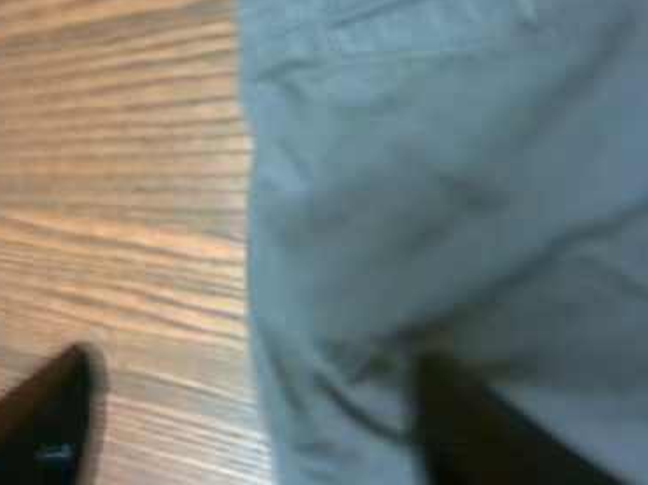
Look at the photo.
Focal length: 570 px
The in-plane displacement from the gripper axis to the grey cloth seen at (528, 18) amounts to 10.0 cm to the right and 3.5 cm up.
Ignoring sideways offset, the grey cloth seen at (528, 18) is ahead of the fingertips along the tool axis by 14.1 cm.
